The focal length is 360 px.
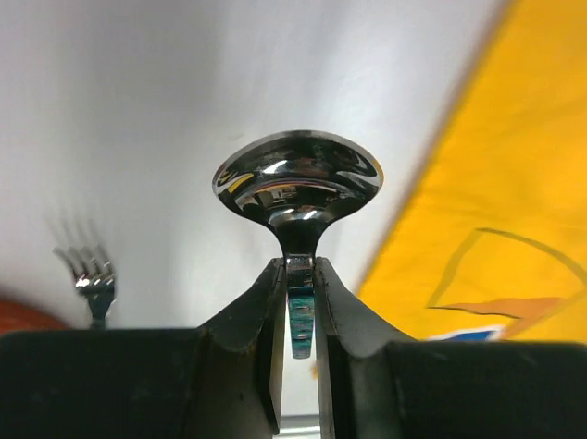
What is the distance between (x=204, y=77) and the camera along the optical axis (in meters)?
0.161

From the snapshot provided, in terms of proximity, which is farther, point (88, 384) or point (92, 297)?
point (92, 297)

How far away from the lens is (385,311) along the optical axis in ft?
0.956

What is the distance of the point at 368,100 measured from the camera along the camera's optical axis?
0.179 meters

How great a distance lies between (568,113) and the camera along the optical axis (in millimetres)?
200

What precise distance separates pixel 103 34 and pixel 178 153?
0.192 ft

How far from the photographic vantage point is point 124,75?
15.5 centimetres

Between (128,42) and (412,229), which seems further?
(412,229)

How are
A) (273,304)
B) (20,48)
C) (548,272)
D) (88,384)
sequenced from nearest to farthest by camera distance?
(88,384), (273,304), (20,48), (548,272)

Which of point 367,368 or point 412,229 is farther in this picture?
point 412,229

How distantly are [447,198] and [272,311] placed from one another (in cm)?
17.5

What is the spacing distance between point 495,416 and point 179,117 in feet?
0.559

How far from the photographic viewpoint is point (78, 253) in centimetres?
20.9

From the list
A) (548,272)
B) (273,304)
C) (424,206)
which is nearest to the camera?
(273,304)

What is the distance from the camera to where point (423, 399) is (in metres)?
0.030

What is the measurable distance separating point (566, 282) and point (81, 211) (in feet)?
1.217

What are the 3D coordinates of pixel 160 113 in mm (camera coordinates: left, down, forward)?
(62, -49, 168)

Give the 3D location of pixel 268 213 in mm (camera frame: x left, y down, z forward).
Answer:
(8, -2, 116)

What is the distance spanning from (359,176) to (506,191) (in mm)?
168

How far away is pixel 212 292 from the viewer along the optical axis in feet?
0.811

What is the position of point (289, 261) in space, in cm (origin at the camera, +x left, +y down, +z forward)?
(0.2, 1.5, 13.0)

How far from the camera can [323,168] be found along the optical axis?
0.352ft

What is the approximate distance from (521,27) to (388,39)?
0.065 meters
